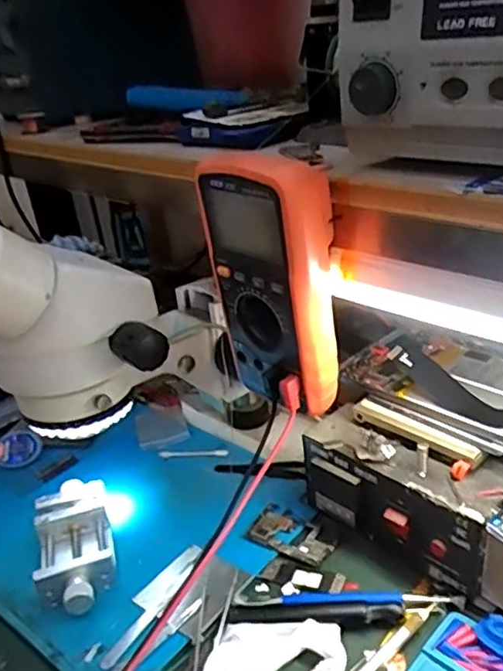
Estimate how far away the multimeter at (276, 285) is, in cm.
42.5
